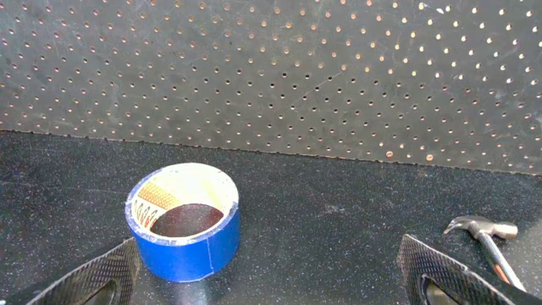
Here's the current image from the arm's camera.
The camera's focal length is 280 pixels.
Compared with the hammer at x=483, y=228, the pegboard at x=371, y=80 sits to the left in the photo.
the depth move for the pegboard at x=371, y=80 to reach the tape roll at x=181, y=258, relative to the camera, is closer
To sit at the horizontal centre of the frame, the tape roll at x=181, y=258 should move right.
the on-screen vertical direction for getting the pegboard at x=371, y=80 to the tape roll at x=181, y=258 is down
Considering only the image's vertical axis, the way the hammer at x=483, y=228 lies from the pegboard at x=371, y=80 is down.
